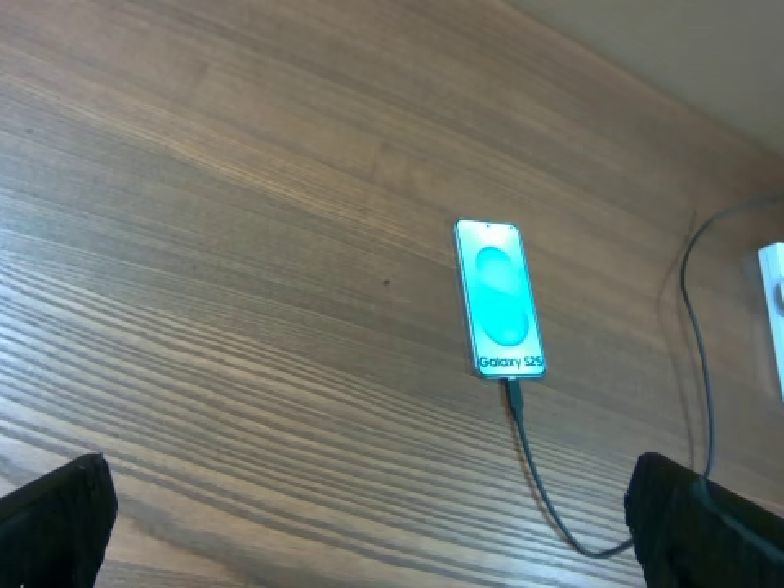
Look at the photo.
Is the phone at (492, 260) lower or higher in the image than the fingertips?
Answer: Higher.
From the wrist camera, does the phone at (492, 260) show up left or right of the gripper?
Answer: Right.
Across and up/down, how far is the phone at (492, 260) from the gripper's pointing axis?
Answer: 10.6 centimeters right / 11.1 centimeters down.
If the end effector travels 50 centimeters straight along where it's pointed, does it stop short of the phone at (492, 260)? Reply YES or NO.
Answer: NO.
